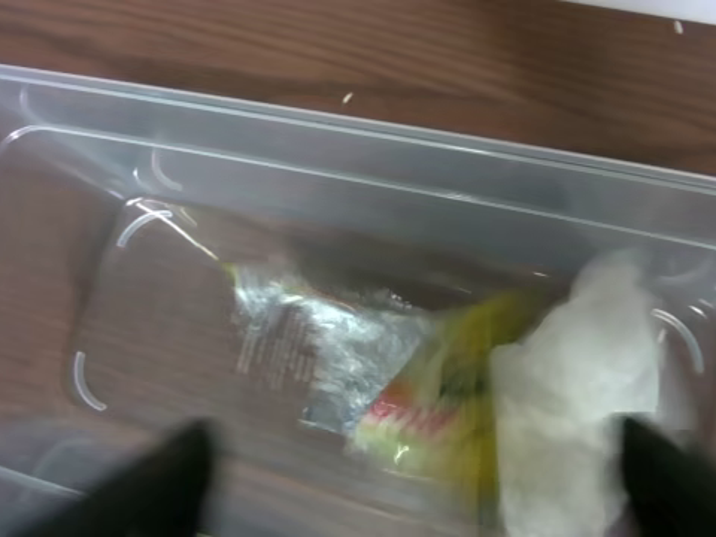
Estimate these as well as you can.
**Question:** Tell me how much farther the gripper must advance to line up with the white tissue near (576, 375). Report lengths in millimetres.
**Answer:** 76 mm more.

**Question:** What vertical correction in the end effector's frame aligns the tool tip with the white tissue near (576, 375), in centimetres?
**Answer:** Go 4.4 cm down.

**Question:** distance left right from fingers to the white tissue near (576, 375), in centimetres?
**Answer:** 6.1 cm right or so.

